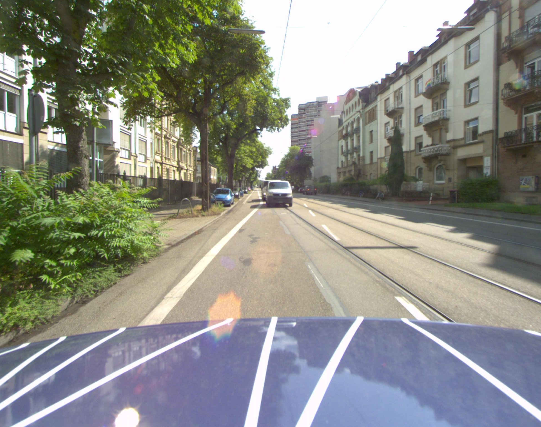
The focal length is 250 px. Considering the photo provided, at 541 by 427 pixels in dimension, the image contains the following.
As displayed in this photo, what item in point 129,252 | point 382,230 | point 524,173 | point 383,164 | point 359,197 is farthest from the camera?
point 383,164

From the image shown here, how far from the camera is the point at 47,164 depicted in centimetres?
1561

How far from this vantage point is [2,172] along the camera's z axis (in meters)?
12.9

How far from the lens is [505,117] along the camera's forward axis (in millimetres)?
18567

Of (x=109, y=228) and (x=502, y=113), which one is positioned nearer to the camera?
(x=109, y=228)

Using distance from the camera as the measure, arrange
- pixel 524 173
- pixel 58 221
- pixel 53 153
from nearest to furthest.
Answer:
pixel 58 221
pixel 53 153
pixel 524 173

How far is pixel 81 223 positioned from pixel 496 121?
2703 centimetres

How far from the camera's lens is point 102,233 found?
4.30m

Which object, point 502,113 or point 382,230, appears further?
point 502,113

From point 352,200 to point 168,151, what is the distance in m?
26.4

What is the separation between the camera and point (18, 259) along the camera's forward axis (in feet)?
11.3

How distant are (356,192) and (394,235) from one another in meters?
31.0

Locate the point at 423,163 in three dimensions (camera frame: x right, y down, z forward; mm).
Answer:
(17753, -5812, 28603)

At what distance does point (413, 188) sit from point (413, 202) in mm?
5142

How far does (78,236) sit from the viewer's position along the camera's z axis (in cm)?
395

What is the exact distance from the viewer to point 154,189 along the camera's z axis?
1744 centimetres

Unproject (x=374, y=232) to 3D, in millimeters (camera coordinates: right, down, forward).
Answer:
(3612, 632, 8759)

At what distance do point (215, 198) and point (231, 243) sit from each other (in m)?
9.49

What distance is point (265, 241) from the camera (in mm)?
7584

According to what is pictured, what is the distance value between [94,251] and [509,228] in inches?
533

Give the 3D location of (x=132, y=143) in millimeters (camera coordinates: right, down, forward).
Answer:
(-14145, -7270, 25631)

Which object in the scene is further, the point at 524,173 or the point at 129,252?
the point at 524,173

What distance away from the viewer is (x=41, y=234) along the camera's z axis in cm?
321
